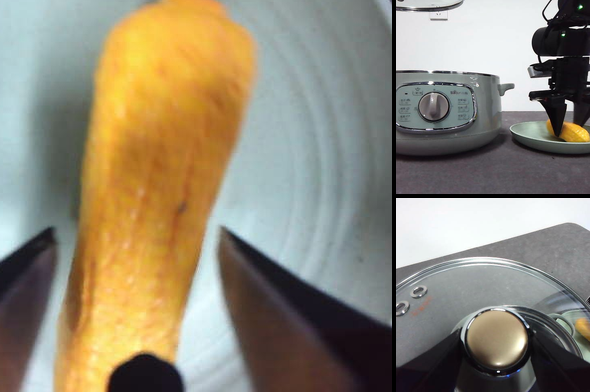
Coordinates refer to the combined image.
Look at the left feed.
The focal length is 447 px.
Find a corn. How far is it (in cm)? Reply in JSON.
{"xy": [160, 194], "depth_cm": 11.0}
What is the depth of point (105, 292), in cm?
11.4
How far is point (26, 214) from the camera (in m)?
0.145
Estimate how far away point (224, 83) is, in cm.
10.7
